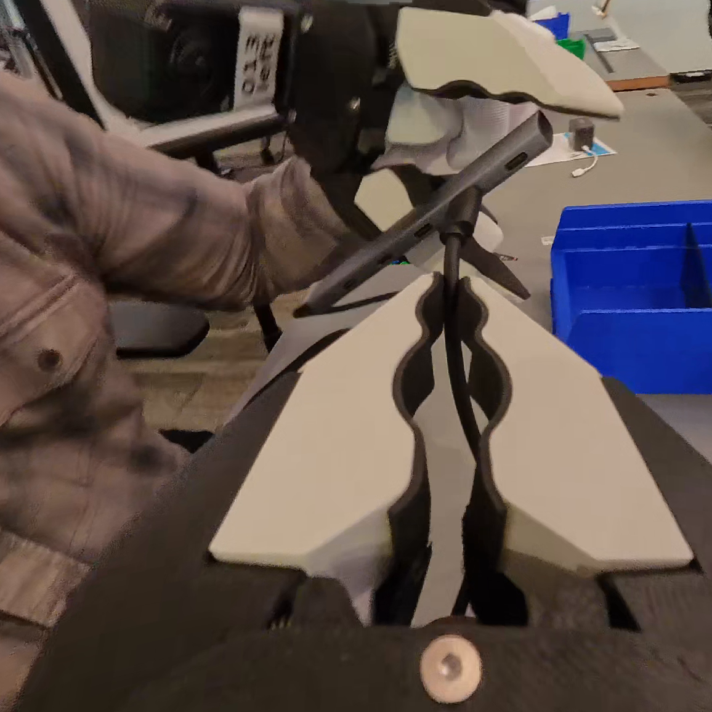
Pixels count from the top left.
Q: Distance between the spot at pixel (11,514) and the spot at pixel (673,405) please
Answer in cm. Just the number.
A: 46.5
Q: Estimate depth: the spot at pixel (40,578). Answer in cm. Just the number.
A: 30.1
Q: From the camera, how far is the spot at pixel (34,545) (cm)? Just the number.
A: 30.3
Q: Give the depth of the spot at pixel (673,405) relative to the camera. Answer in cm. Just the number.
A: 39.7
Q: Which one's nearer, the spot at pixel (696,338) or the spot at pixel (611,39)?
A: spot at pixel (696,338)
Q: What's the straight distance from the spot at pixel (40,578) over to the spot at pixel (696,338) (cm)? Just the number.
A: 45.2
Q: How far back from the lens is the spot at pixel (11,514) (cm)? Just the number.
A: 30.0
Q: What's the depth to the spot at pixel (239,174) (cm)? Just the number.
A: 344.4
